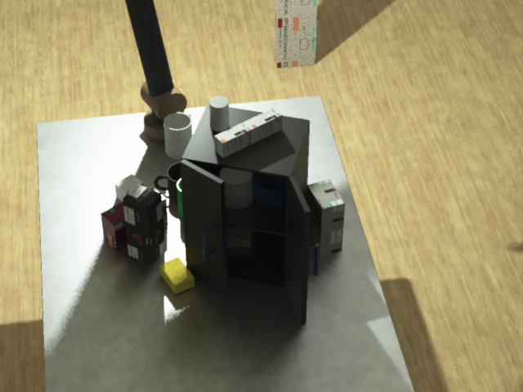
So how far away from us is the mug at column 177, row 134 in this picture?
It's roughly 3.34 metres from the lens.

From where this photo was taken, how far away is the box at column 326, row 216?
3.03 metres, roughly.

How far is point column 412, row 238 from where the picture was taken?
About 4.03 metres from the camera.

